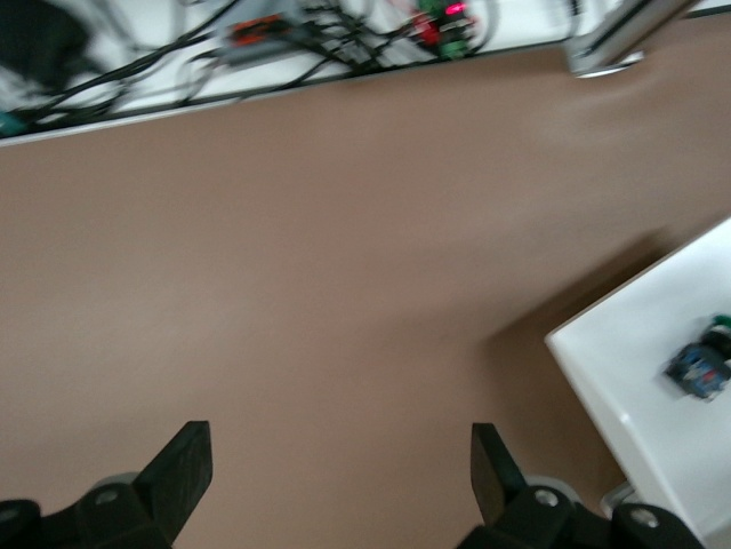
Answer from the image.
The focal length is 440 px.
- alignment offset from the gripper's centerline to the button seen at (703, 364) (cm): 31.7 right, 3.7 down
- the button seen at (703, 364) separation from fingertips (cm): 39.8
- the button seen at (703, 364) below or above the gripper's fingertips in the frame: above
